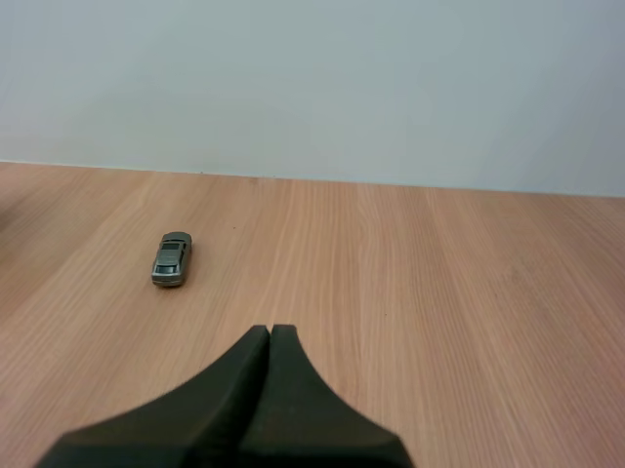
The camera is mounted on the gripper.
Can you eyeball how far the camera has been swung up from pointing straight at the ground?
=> 56°
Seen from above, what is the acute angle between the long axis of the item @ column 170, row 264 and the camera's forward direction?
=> 8°
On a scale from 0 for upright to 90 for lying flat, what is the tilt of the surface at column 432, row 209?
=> 90°
